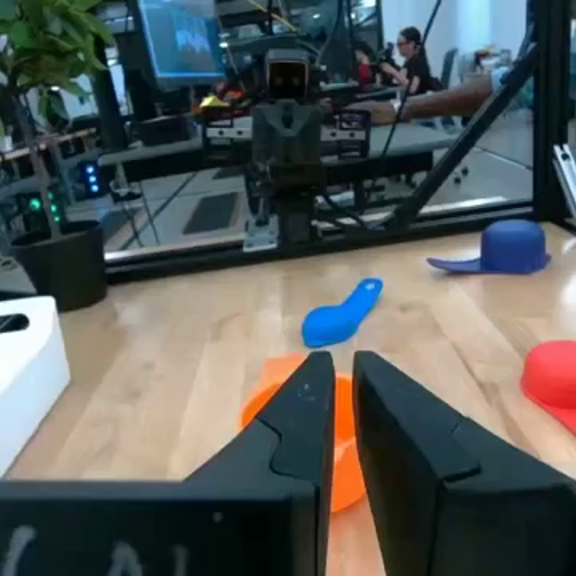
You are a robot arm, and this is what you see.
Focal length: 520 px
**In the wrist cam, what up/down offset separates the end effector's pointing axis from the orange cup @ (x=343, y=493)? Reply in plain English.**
Around 160 millimetres down, I think.

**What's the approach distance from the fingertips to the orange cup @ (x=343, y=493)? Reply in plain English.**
Looks like 150 millimetres.

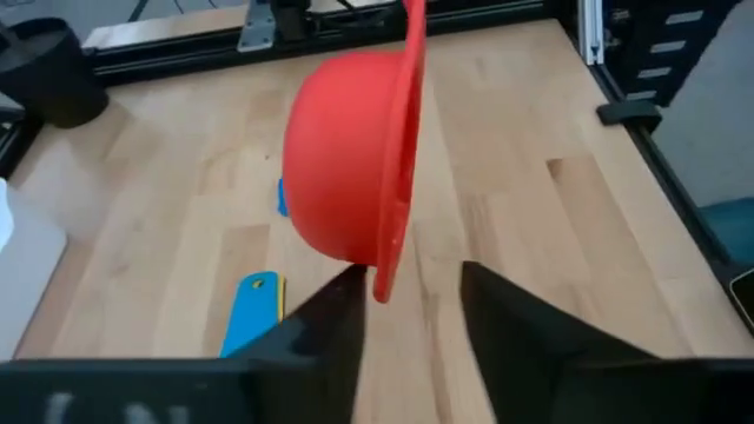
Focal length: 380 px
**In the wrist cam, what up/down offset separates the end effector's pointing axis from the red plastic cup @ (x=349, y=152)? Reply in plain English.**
Around 39 millimetres up, I think.

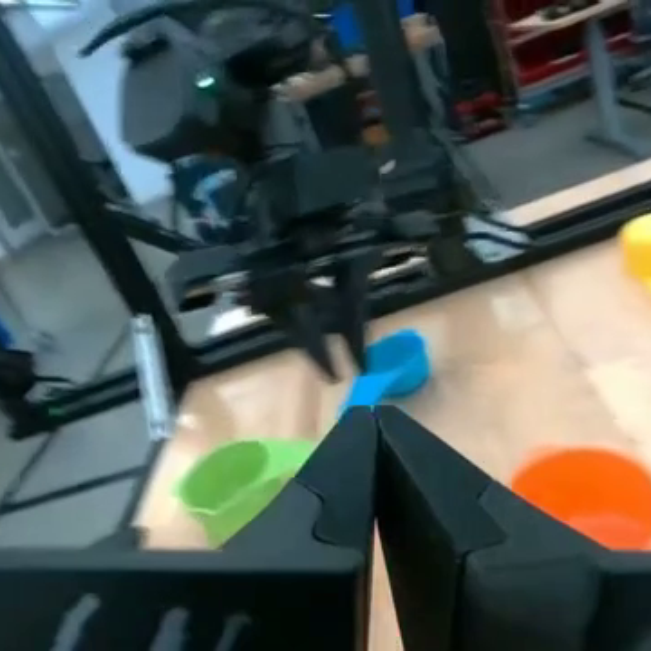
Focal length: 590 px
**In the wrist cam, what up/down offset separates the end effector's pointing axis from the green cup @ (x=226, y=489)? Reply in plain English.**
Around 234 millimetres down, I think.

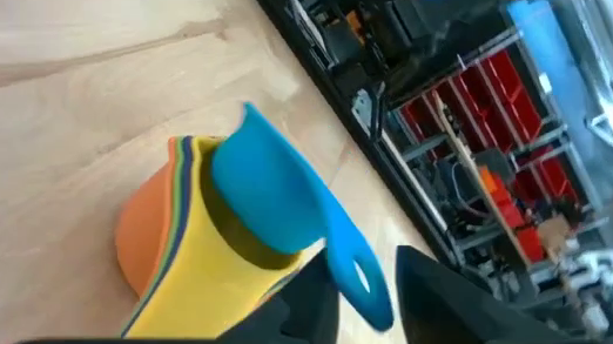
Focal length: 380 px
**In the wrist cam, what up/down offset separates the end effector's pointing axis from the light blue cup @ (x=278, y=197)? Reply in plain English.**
Around 7 millimetres up, I think.

